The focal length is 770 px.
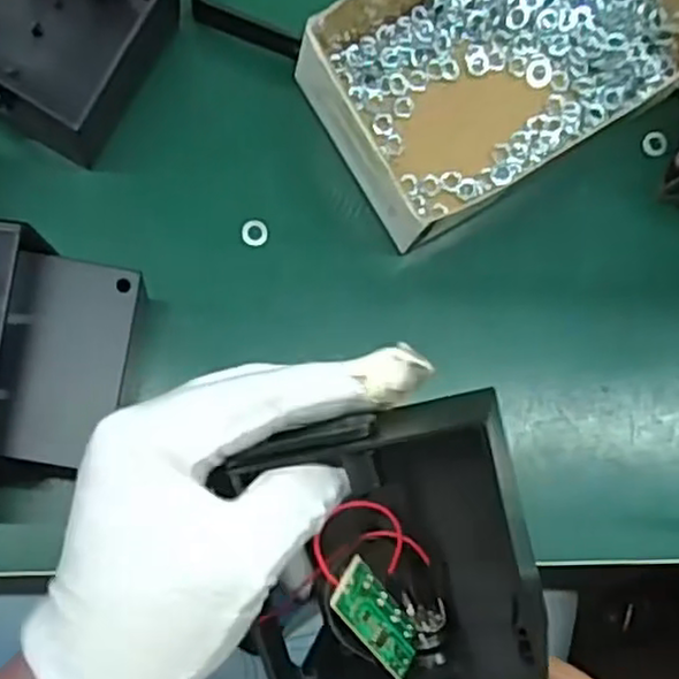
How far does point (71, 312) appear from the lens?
312mm

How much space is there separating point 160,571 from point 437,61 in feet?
0.936

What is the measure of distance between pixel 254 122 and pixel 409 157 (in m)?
0.075

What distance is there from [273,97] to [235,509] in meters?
0.226

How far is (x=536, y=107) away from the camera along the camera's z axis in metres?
0.404

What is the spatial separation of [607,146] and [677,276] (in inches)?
2.79

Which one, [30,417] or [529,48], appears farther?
[529,48]

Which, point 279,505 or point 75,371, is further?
point 75,371

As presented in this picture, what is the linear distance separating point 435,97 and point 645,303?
14.0cm

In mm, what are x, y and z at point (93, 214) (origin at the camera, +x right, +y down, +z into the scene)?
(-114, -54, 352)

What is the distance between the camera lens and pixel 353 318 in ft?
1.213

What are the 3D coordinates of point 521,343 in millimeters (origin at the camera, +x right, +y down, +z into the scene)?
(83, 6, 378)

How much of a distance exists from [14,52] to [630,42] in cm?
28.8

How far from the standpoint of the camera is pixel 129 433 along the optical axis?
0.744 ft

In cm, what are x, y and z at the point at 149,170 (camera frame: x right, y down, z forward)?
(-9.1, -7.5, 36.8)

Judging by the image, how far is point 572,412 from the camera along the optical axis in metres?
0.377

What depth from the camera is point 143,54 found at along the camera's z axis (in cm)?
37.5

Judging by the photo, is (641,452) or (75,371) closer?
(75,371)

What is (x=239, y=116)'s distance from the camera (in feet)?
1.250

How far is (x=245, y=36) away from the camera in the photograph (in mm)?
387

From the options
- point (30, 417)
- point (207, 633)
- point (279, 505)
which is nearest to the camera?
point (207, 633)

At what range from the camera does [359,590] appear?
219 millimetres

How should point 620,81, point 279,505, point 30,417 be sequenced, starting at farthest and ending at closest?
point 620,81 → point 30,417 → point 279,505
